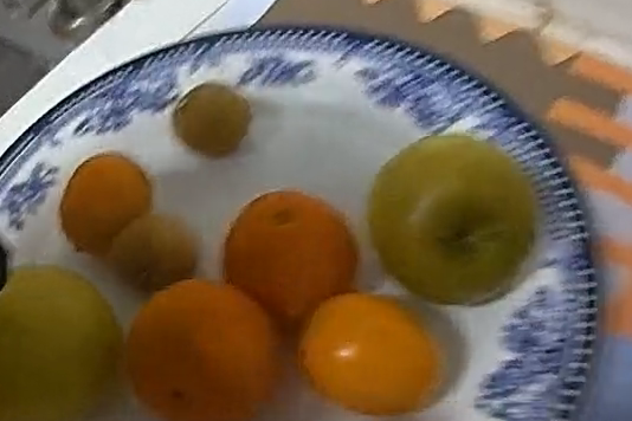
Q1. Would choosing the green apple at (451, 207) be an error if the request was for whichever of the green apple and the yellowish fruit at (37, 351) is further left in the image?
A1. yes

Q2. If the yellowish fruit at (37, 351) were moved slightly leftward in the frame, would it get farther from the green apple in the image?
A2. yes

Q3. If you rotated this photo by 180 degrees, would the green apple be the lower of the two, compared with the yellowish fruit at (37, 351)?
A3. yes

